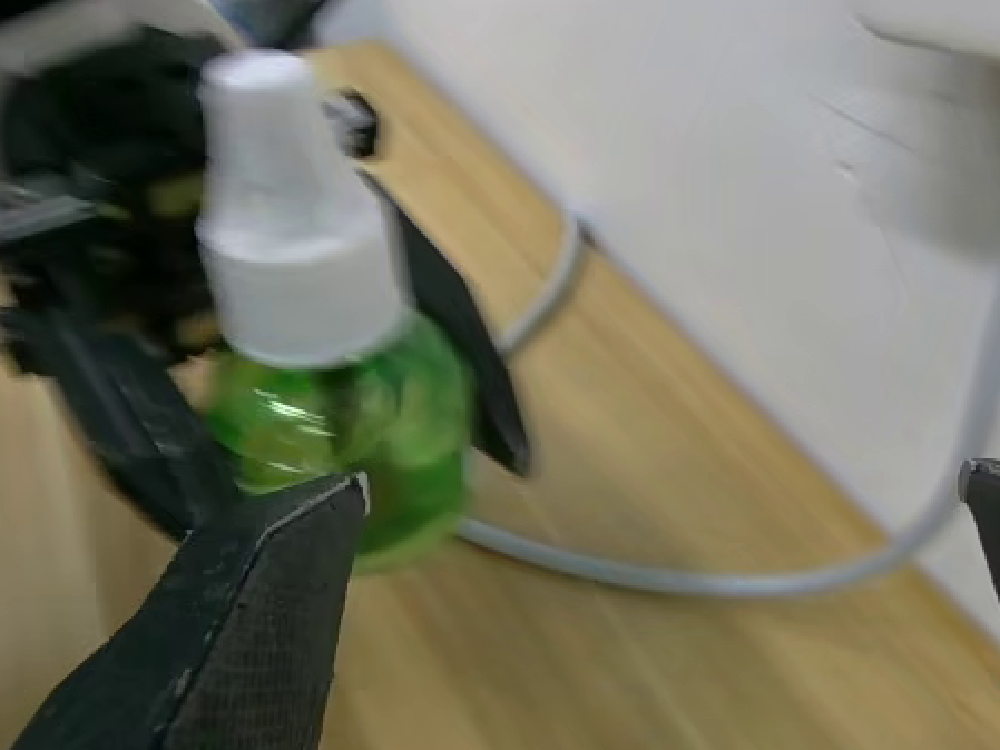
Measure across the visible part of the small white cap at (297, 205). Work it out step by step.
Physical size ~ 2.6 cm
Edge pixels: (198, 232), (368, 187)
Size in pixels = sqrt((368 - 198)**2 + (232 - 187)**2) = 176 px
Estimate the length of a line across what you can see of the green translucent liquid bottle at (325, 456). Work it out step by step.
Physical size ~ 4.0 cm
Edge pixels: (237, 476), (470, 424)
Size in pixels = sqrt((470 - 237)**2 + (476 - 424)**2) = 239 px
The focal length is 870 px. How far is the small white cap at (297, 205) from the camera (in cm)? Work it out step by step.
Distance = focal length * physical size / size in pixels = 870 * 2.6 / 176 = 12.9 cm
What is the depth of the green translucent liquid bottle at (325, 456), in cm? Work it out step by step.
Distance = focal length * physical size / size in pixels = 870 * 4.0 / 239 = 14.6 cm
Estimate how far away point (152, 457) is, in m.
0.13
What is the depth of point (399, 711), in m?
0.27
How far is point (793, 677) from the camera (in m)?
0.29
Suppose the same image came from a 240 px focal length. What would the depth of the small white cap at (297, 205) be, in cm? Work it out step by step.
Distance = focal length * physical size / size in pixels = 240 * 2.6 / 176 = 3.5 cm
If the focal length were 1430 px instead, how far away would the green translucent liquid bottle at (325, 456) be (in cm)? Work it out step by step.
Distance = focal length * physical size / size in pixels = 1430 * 4.0 / 239 = 23.9 cm
